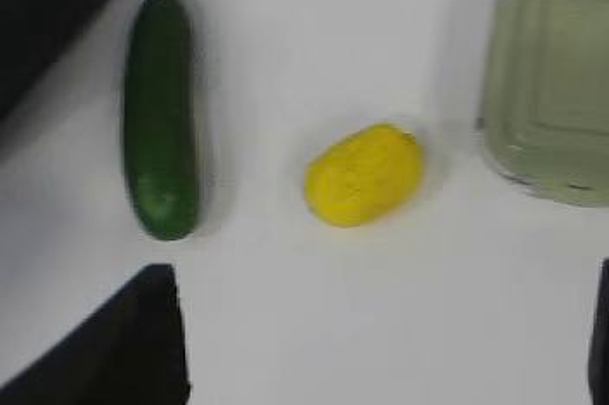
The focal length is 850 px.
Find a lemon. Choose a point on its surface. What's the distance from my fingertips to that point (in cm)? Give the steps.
Where the fingertips would meet: pixel (383, 319), depth ≈ 12.1 cm
Lemon: pixel (365, 175), depth ≈ 44.3 cm
Ahead = object depth - fingertip depth = 44.3 - 12.1 = 32.2 cm
Right of the fingertips ≈ -1.2 cm
Down from the fingertips ≈ -0.7 cm
Total distance = sqrt(ahead^2 + right^2 + down^2) = sqrt(32.2^2 + (-1.2)^2 + (-0.7)^2) = 32.2 cm
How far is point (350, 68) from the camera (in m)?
0.523
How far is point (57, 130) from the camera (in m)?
0.529
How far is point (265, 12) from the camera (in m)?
0.554
